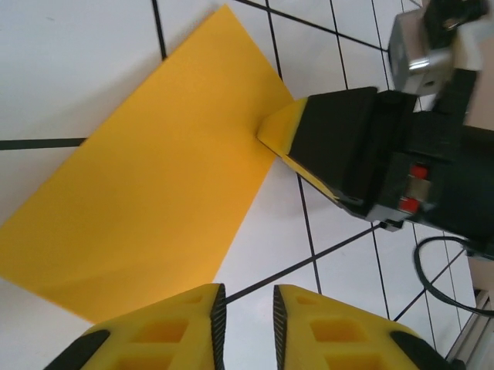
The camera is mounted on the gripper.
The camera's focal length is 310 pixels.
How far would the fingers have to move in a straight line to touch the paper at [154, 177] in inches? Reply in plain English.
Looks like 3.5 in.
